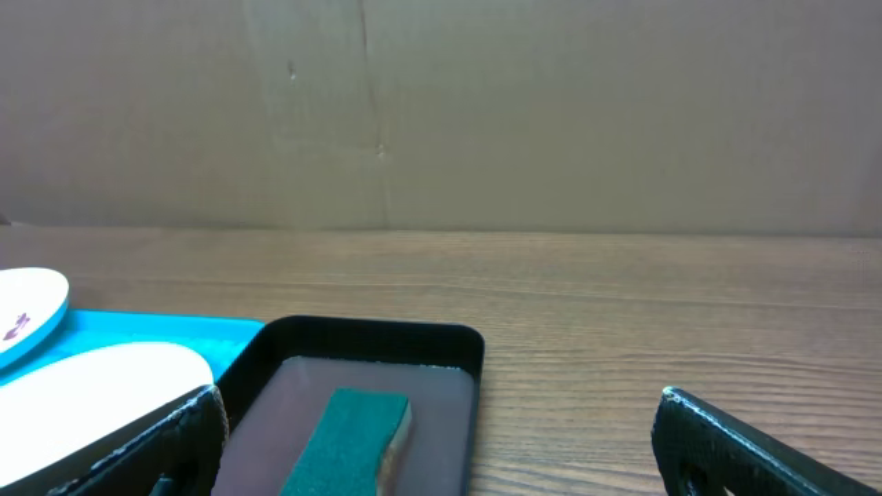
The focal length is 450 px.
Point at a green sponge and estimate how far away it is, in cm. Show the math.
Location: (345, 466)
Endpoints: (311, 435), (392, 462)
Span in pixels = √((392 - 311)² + (462 - 435)²) = 85 px
Physical span ≈ 5.3 cm
Depth = focal length · physical span / span in pixels = 450 · 5.3 / 85 = 28.1 cm
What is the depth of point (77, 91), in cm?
63.7
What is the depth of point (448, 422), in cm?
32.1
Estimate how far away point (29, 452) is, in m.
0.312
